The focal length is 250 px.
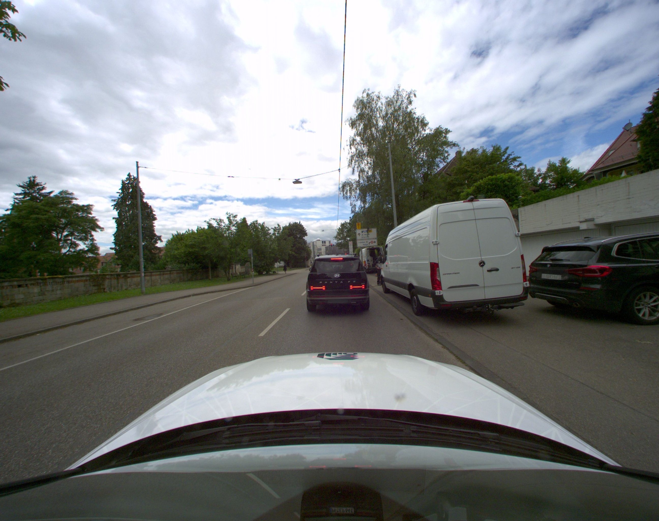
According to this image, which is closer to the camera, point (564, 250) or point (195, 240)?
point (564, 250)

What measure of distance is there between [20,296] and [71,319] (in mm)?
6526

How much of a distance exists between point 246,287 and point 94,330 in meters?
11.6

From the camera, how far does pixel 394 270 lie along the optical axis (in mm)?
8415

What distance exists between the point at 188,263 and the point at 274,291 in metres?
20.7

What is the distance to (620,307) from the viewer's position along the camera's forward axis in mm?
4507

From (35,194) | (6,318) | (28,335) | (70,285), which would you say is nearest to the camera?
(28,335)

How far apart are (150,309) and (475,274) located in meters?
12.2

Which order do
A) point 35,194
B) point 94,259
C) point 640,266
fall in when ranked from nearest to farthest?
1. point 640,266
2. point 94,259
3. point 35,194

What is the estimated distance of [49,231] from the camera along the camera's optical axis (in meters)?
38.0

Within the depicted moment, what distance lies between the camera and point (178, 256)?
28597 mm

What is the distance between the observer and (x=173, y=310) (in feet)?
32.1

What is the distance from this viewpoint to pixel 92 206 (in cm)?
4140

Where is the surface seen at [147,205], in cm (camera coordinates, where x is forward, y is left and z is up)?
(4839, 3655, 1027)

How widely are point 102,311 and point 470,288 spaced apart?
43.1 ft

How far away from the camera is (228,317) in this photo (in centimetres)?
713

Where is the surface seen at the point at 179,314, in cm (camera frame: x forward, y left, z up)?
(882, 553, -194)

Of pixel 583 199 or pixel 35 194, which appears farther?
pixel 35 194

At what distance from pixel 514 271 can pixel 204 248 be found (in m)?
28.3

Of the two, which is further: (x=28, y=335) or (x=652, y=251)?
(x=28, y=335)

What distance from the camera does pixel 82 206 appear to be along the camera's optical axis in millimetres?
40328

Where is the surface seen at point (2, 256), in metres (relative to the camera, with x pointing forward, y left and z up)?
(34.32, 46.10, 0.38)

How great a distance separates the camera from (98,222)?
43428 millimetres
